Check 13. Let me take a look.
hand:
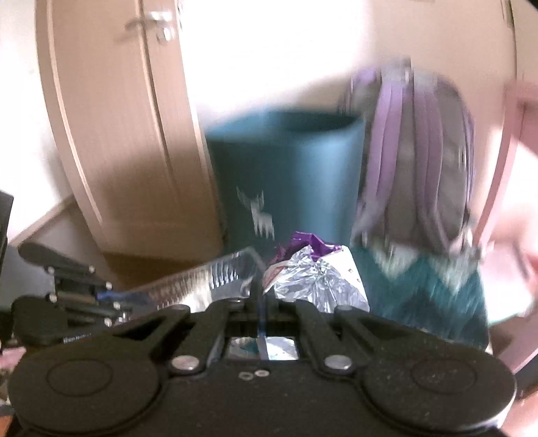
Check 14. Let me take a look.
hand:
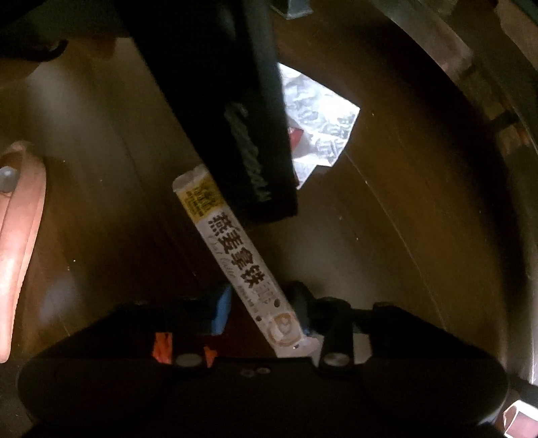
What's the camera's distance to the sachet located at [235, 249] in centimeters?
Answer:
15.4 cm
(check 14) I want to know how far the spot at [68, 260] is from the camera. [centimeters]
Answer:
16.4 cm
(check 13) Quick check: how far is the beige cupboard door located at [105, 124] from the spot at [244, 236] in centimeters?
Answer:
76.9 cm
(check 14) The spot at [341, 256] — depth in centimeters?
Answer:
17.0 cm
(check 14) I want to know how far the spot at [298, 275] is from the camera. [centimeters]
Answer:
16.8 cm
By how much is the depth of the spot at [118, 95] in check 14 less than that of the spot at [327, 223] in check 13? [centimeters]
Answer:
15.3 cm
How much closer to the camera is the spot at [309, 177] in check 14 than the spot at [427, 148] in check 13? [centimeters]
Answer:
27.0 cm
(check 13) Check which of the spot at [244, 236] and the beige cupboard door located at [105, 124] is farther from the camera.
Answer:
the beige cupboard door located at [105, 124]
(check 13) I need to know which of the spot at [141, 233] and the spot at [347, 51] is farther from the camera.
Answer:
the spot at [141, 233]
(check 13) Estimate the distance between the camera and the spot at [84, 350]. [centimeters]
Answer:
4.9 cm
